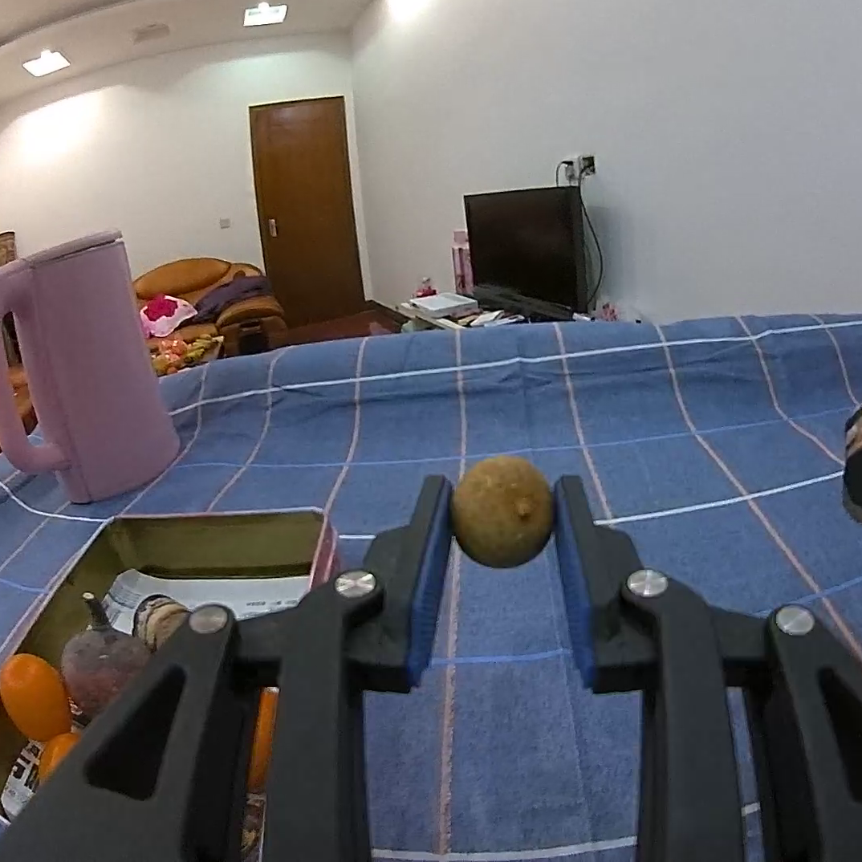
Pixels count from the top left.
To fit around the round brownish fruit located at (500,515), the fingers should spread 2.3 cm.
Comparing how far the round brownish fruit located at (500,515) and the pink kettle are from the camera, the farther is the pink kettle.
